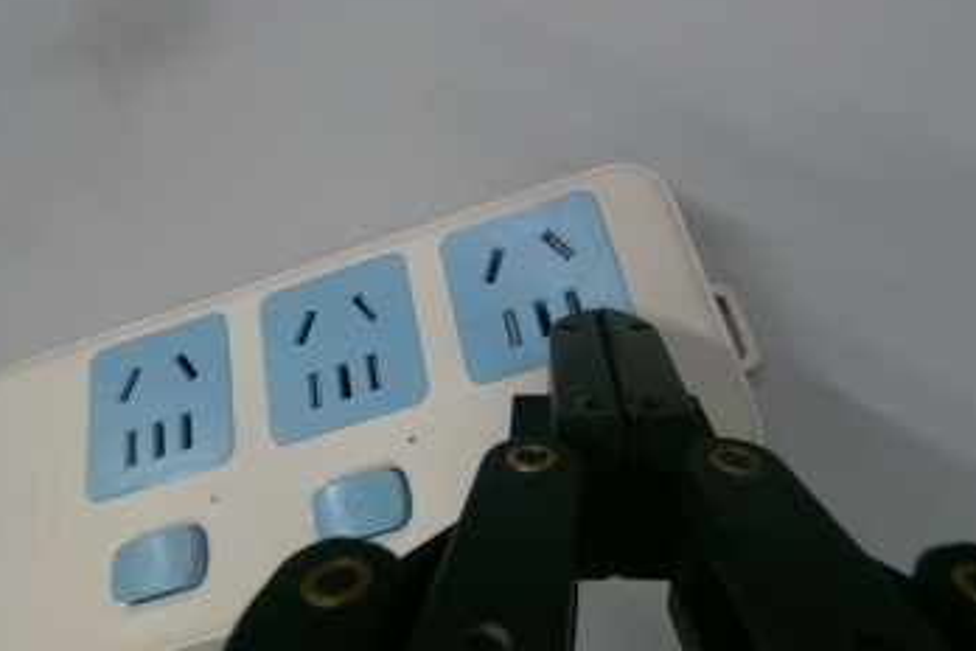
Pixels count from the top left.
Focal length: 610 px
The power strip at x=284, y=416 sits 12 centimeters from the camera.
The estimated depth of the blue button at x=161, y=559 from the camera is 12 centimeters.
